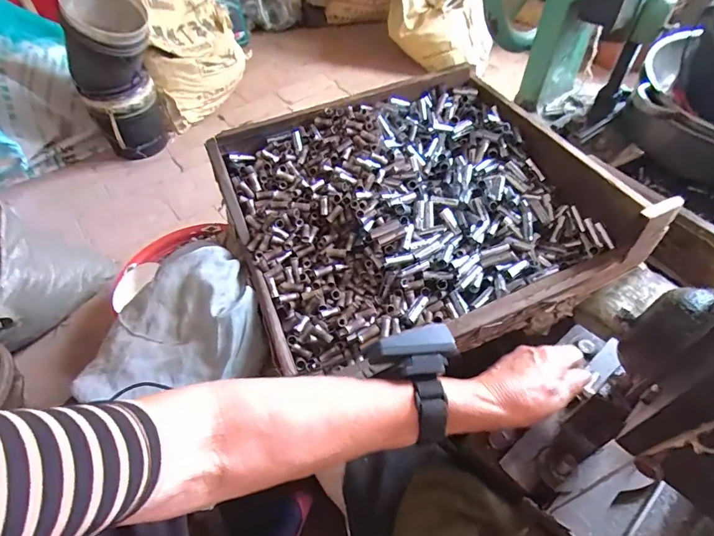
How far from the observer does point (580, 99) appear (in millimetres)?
805

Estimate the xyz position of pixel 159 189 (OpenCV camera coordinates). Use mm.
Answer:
(-658, -262, 1400)

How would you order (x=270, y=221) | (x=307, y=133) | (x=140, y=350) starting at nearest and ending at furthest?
(x=140, y=350)
(x=270, y=221)
(x=307, y=133)

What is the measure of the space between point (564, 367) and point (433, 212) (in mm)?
254

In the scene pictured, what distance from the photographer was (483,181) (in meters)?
0.584

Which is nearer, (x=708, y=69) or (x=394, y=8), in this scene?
(x=708, y=69)

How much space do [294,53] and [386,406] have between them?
75.36 inches

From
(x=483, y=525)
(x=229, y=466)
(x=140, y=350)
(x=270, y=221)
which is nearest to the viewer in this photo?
(x=229, y=466)

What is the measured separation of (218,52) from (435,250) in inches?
56.83

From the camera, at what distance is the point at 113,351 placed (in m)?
0.472

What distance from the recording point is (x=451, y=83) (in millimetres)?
676

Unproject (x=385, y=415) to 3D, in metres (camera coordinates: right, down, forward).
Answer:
(0.022, 0.112, 0.318)

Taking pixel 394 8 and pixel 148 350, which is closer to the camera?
pixel 148 350

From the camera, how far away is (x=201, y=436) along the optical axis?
0.274 m

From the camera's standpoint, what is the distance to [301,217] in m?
0.543

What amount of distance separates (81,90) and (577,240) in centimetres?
139.0

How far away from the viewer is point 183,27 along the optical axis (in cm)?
148.5

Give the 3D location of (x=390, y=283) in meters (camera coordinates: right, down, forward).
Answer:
(0.041, 0.019, 0.515)

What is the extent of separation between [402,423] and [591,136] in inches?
26.08

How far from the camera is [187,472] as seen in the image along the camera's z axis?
262 mm

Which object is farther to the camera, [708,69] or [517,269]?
[708,69]

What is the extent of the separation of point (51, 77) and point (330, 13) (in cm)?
146.3

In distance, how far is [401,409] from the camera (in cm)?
32.4
